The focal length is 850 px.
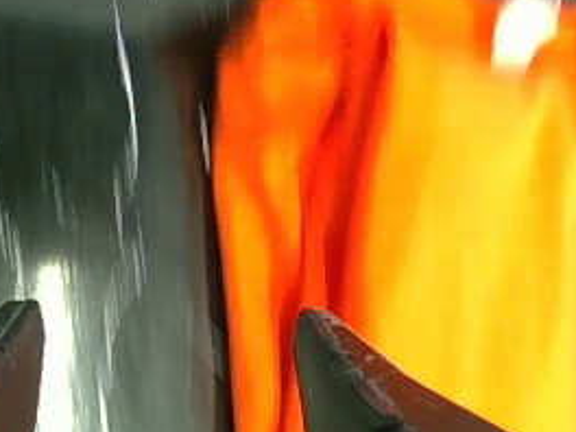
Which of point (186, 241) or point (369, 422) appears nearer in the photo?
point (369, 422)

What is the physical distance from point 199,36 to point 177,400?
0.095 metres

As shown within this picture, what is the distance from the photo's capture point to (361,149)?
0.802ft

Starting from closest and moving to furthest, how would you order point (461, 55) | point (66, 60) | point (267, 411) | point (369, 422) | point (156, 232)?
point (369, 422), point (66, 60), point (156, 232), point (267, 411), point (461, 55)

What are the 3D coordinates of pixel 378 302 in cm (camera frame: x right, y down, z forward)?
(2.5, 2.5, 24.9)

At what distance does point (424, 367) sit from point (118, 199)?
116 millimetres

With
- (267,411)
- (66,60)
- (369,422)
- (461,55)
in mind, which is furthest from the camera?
(461,55)

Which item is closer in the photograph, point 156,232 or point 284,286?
point 156,232

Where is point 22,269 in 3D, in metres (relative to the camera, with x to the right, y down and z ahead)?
(-0.059, 0.012, 0.185)

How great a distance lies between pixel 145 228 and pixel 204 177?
0.075 feet

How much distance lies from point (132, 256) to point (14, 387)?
8.7 centimetres

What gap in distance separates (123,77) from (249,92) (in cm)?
3.9

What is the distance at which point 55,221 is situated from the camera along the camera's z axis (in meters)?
0.190

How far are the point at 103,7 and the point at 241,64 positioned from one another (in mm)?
43

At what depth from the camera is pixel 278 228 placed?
238 millimetres

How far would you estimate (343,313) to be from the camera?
0.809 ft

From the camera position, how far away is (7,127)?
0.587 ft

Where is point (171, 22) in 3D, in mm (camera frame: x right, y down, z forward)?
(-29, -48, 210)

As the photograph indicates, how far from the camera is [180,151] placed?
8.48 inches

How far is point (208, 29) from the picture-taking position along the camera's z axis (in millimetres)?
220

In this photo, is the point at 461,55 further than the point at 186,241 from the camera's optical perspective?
Yes

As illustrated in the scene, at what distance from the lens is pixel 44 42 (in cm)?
18.4

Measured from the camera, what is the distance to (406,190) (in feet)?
0.824
